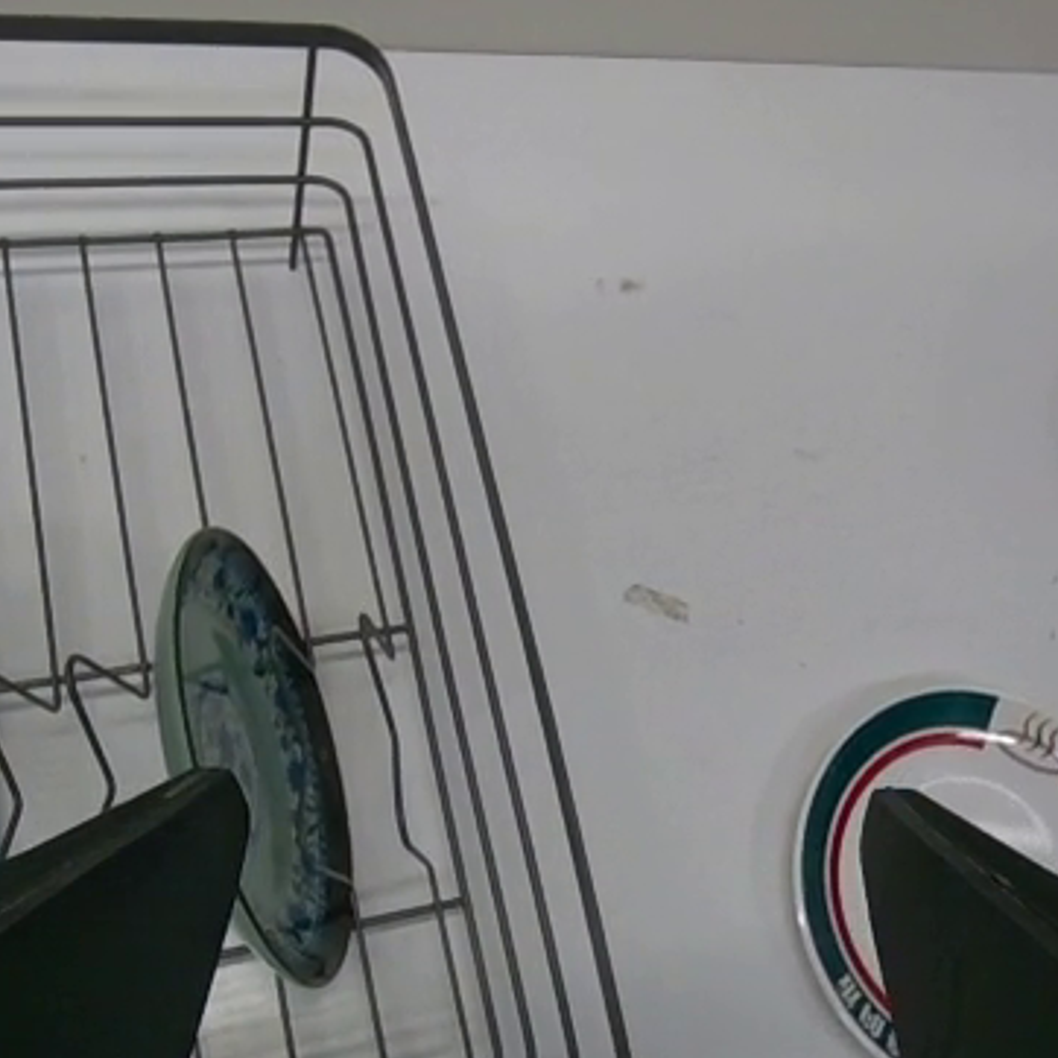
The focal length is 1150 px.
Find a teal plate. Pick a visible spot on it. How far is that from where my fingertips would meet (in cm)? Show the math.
Where the fingertips would meet: at (546, 802), depth ~ 14.9 cm
Teal plate: at (238, 694), depth ~ 39.3 cm
Forward = object depth - fingertip depth = 39.3 - 14.9 = 24.4 cm
Right of the fingertips ~ -11.6 cm
Down from the fingertips ~ -1.0 cm
Distance = sqrt(forward**2 + right**2 + down**2) = sqrt(24.4**2 + (-11.6)**2 + (-1.0)**2) = 27.0 cm
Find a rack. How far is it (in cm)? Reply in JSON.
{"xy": [83, 290], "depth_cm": 48.6}
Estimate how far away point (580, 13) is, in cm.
57.8
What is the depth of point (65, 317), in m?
0.48
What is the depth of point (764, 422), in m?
0.56
